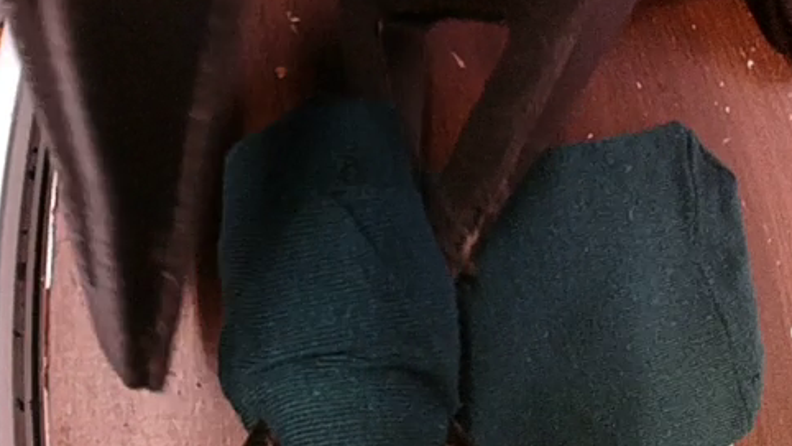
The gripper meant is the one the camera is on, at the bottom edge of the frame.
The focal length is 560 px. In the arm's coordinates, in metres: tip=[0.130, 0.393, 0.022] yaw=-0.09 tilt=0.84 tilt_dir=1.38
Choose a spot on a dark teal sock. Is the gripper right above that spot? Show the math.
Dark teal sock: pixel (587, 297)
Going straight down, the gripper lands at: (356, 443)
Error right in the image ≈ 0.054 m
Error up in the image ≈ 0.027 m
Image right, in the arm's axes = (cos(yaw), sin(yaw)) = (cos(-0.09), sin(-0.09)) = (0.996, -0.090)
Image up, in the arm's axes = (-sin(yaw), cos(yaw)) = (0.090, 0.996)
Move = error right × image right + error up × image up = 0.054 × (0.996, -0.090) + 0.027 × (0.090, 0.996) = (0.056, 0.022) m
New position = tip + move = (0.130, 0.393) + (0.056, 0.022) = (0.186, 0.415) m
Distance to move = √(0.056² + 0.022²) = 0.060 m
Lined up (within 0.02 m)? 0.060 ≥ 0.02, so no
